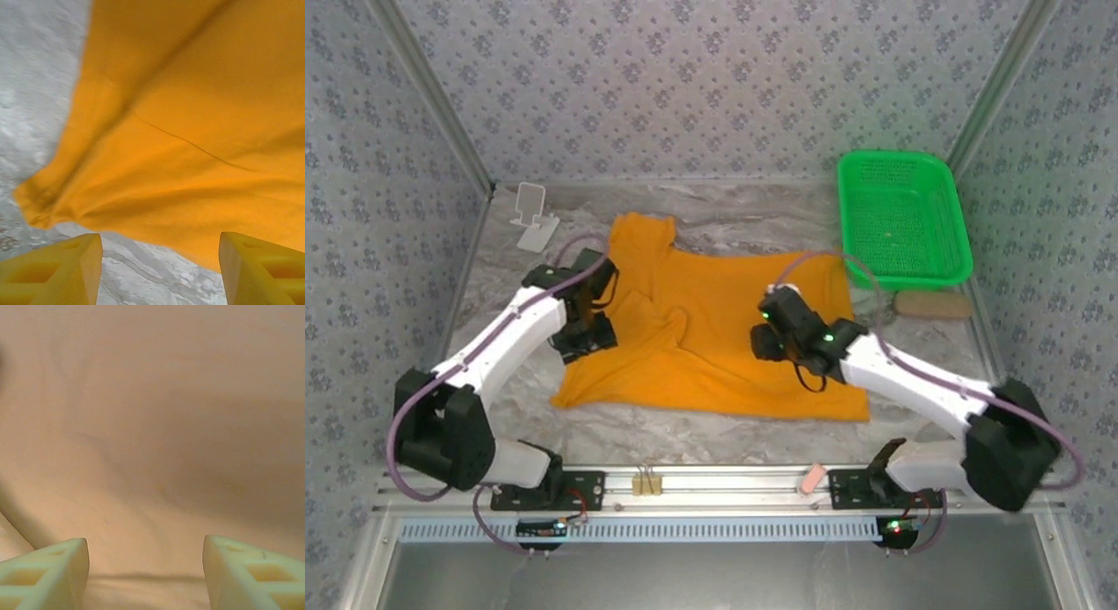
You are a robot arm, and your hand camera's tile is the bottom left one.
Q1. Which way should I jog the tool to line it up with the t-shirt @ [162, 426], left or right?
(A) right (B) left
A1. (A)

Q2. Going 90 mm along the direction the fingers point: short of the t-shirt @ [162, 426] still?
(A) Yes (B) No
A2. (A)

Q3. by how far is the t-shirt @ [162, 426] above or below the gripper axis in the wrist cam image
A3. up: 7 mm

